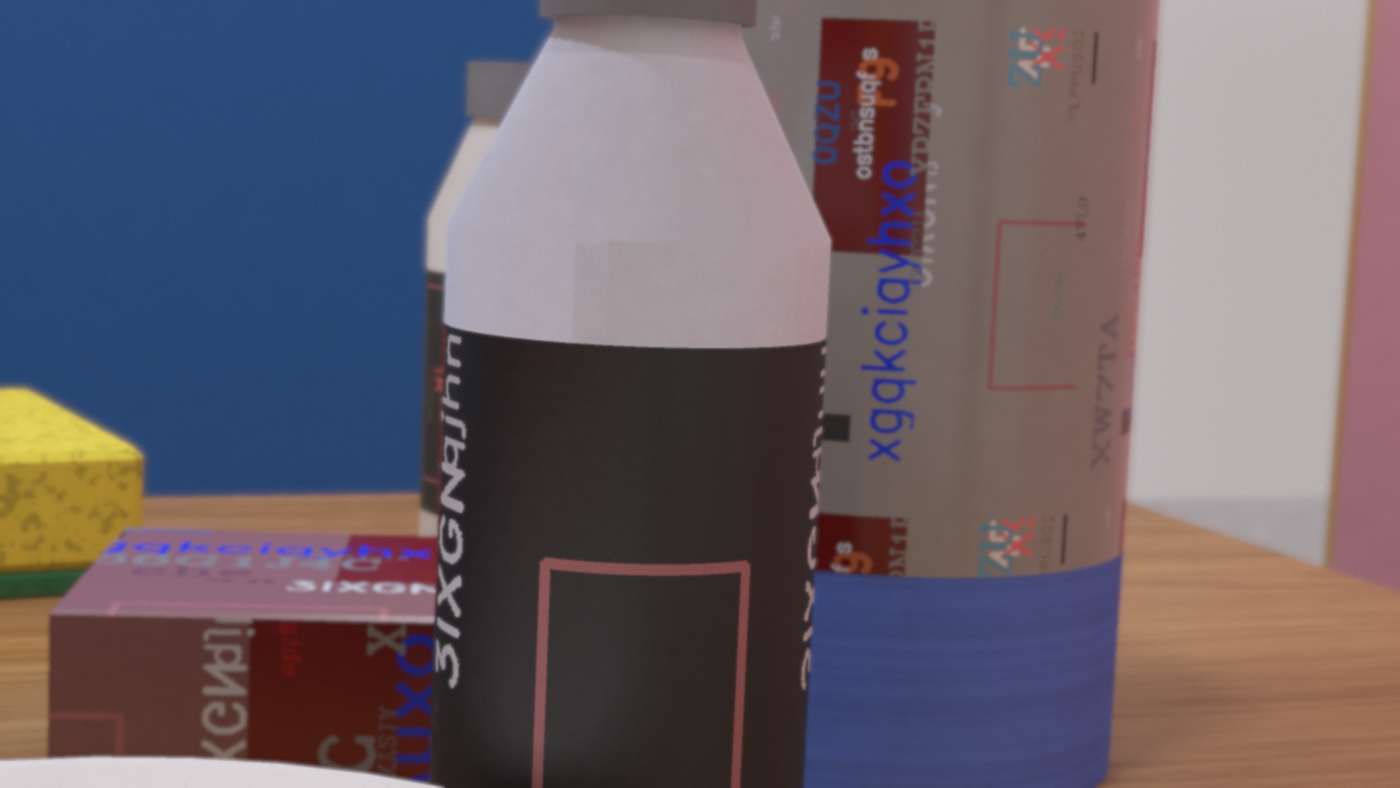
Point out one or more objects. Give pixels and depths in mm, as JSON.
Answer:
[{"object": "box", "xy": [249, 651], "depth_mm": 359}]

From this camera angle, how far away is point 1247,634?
1.674 ft

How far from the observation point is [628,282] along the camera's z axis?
0.283 meters

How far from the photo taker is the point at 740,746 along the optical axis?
0.296 meters

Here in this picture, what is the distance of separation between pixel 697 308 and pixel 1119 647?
236 millimetres

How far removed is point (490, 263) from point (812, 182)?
78 mm

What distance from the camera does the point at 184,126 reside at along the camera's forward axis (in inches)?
36.98

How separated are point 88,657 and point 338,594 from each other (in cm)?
4.3

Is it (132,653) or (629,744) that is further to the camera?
(132,653)

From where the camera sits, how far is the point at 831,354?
35.3cm

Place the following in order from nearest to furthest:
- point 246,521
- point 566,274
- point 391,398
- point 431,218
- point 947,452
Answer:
point 566,274
point 947,452
point 431,218
point 246,521
point 391,398

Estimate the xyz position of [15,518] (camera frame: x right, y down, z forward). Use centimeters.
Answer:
(-15.1, 2.7, 48.7)

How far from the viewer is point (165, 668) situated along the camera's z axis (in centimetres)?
35.8

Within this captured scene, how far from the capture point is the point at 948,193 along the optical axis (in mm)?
348

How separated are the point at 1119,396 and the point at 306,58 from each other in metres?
0.644

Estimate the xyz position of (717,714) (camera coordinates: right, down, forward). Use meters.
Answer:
(0.002, 0.043, 0.293)

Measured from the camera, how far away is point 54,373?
934 mm

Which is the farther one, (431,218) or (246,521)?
(246,521)
